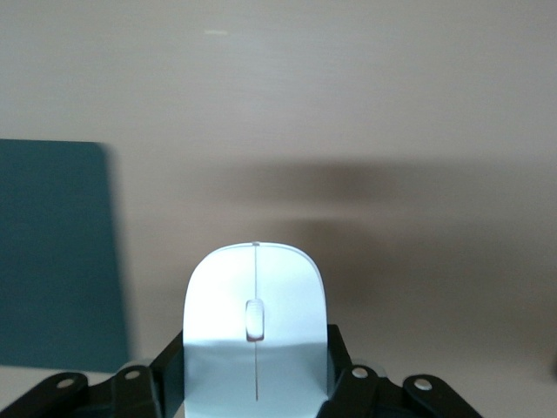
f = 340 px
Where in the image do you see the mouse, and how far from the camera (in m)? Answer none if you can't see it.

[254, 323], 0.133 m

